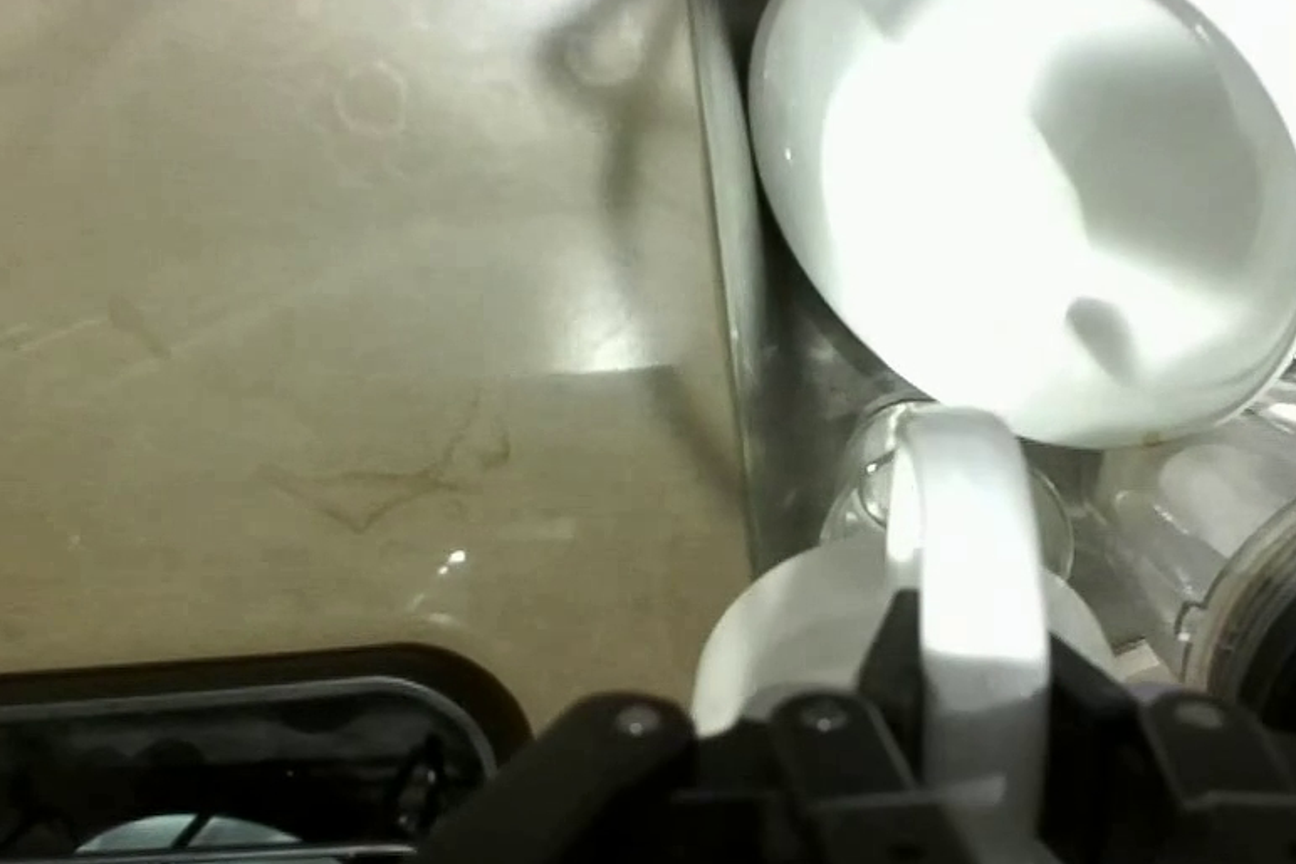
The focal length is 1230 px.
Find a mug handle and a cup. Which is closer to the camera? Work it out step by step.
Mug handle: pixel (961, 484), depth ≈ 15.5 cm
Cup: pixel (1050, 118), depth ≈ 31.8 cm
Depths: 15.5 < 31.8
Closer: mug handle
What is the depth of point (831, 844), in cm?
9.5
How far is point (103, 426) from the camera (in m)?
0.26
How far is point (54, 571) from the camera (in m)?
0.27
